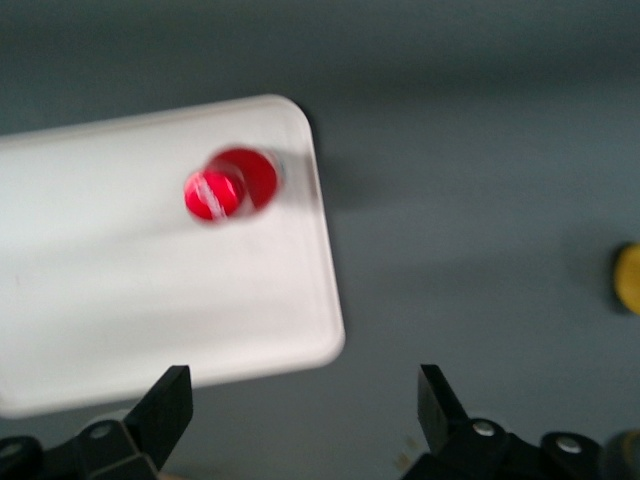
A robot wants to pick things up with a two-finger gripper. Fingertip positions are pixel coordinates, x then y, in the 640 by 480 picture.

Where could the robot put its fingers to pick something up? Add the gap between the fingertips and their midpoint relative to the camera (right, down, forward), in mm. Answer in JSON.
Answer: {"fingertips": [[212, 147], [256, 227]], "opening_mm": 61, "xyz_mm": [-61, -35, 262]}

